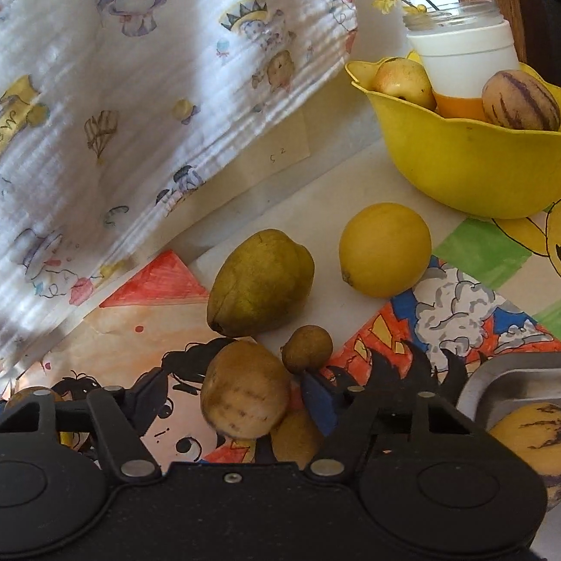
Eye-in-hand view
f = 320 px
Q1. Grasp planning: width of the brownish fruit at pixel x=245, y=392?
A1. around 4.1cm

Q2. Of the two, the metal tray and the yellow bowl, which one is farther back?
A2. the yellow bowl

